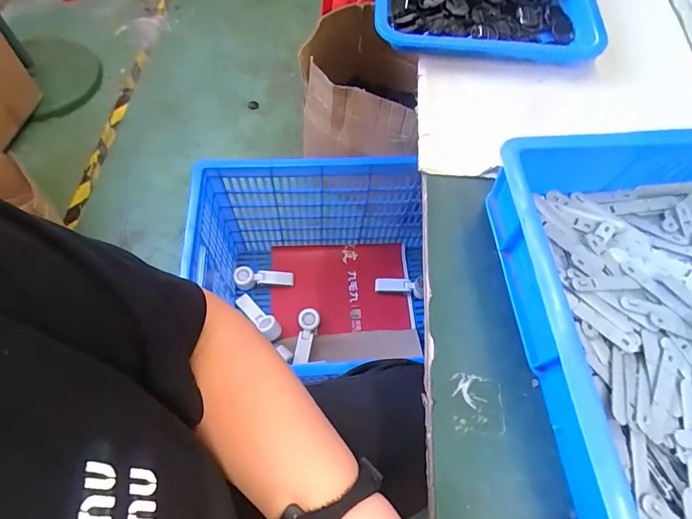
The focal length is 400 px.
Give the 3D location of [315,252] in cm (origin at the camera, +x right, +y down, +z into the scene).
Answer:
(-9.3, -2.1, 122.1)

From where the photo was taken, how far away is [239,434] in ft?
1.02

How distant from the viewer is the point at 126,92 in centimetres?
138.8

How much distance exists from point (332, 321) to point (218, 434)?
85.2 centimetres

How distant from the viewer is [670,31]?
0.60 meters

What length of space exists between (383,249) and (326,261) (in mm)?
184

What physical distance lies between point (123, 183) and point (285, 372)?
1391 millimetres

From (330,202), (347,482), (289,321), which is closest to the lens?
(347,482)

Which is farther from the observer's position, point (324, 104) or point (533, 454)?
point (324, 104)

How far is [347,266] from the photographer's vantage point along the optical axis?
122.9 cm

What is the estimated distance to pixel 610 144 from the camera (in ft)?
1.31

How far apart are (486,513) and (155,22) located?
1.71m

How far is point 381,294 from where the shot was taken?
1.20m

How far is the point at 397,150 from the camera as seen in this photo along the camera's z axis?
1.06m

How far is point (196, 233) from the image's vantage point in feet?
2.79

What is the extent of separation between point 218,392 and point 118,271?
120 millimetres

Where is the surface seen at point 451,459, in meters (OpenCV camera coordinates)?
(0.093, 0.177, 0.358)

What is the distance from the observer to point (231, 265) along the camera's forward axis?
3.657 ft

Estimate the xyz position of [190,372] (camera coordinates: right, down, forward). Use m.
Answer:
(-0.122, 0.089, 0.317)

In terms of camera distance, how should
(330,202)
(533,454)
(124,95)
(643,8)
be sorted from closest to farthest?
1. (533,454)
2. (643,8)
3. (330,202)
4. (124,95)

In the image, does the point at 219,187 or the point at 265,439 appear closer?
the point at 265,439

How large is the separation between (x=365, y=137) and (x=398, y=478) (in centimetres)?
86.2

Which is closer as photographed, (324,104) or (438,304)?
(438,304)
